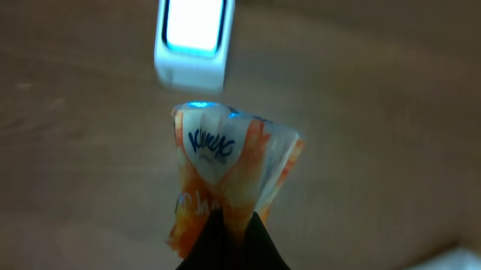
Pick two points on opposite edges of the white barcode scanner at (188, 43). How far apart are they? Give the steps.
Physical size ≈ 8.9 cm
Endpoints: (155, 40), (228, 47)
Size in pixels = √((228 − 155)² + (47 − 40)²) = 73 px
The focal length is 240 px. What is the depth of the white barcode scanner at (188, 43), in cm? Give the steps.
Depth = focal length × physical size / size in pixels = 240 × 8.9 / 73 = 29.3 cm
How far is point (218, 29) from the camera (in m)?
0.298
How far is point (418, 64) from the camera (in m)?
0.383
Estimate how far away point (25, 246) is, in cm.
30.7
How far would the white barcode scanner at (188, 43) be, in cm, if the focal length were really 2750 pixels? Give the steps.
Depth = focal length × physical size / size in pixels = 2750 × 8.9 / 73 = 335.3 cm
